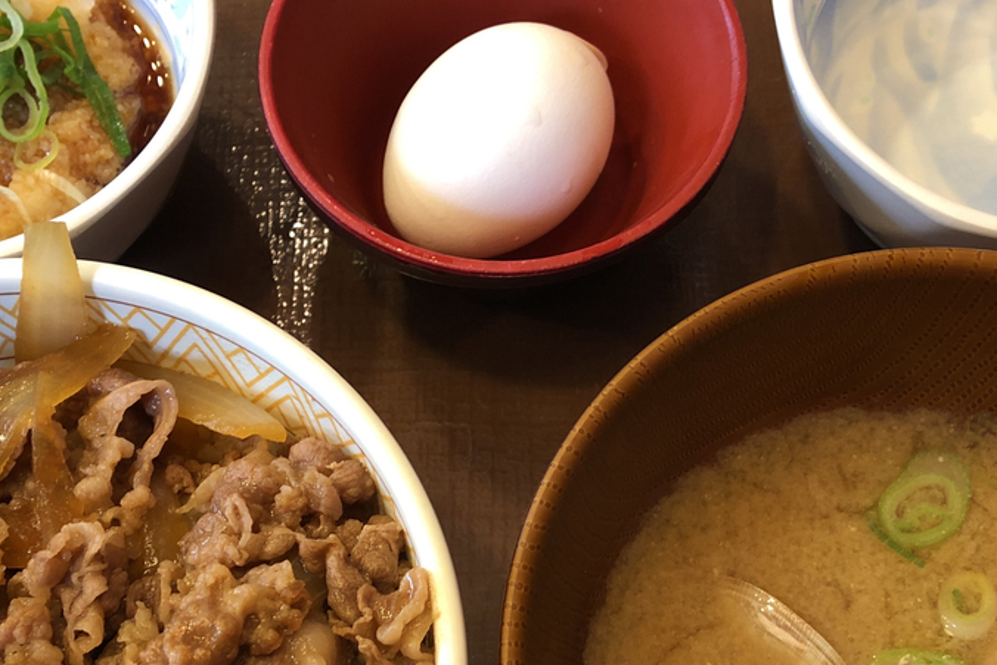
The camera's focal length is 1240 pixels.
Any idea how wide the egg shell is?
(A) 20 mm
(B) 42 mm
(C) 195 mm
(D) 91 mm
B
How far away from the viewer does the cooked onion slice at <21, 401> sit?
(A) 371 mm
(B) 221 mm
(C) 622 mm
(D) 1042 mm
B
